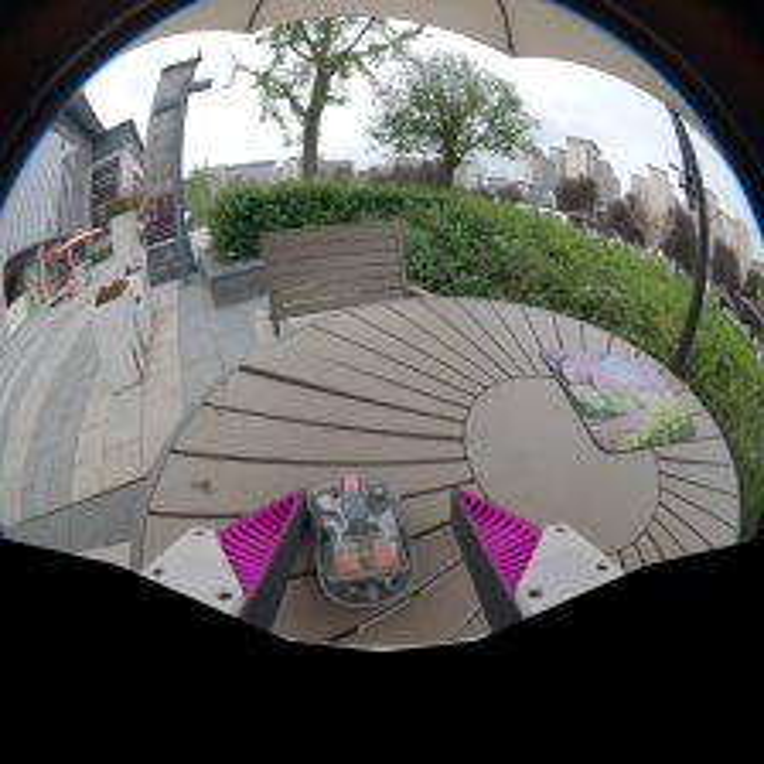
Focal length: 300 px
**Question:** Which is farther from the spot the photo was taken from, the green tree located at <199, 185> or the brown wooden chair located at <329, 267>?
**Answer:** the green tree

